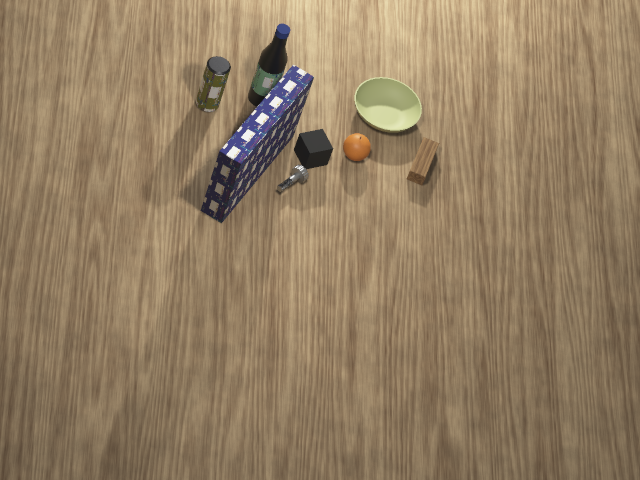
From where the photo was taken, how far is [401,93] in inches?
224.94

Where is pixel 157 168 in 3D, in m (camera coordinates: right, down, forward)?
(-0.349, -0.154, 5.442)

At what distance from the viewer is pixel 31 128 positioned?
542.8cm

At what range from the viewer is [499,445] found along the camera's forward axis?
5.206 meters

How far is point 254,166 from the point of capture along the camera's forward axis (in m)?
5.375

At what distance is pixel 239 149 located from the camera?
5.257 meters

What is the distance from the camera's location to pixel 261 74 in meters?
5.540

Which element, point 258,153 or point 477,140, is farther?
point 477,140

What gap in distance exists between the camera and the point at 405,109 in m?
5.702

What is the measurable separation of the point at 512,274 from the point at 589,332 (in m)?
0.210

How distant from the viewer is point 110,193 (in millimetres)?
5371

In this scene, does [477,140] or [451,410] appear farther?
[477,140]

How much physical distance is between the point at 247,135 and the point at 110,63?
18.52 inches

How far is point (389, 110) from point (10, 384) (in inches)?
46.32

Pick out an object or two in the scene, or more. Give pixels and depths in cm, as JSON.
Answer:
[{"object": "bolt", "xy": [296, 176], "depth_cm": 548.4}]

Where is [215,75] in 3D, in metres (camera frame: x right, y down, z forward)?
(-0.226, -0.356, 5.474)

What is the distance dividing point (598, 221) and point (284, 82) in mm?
794
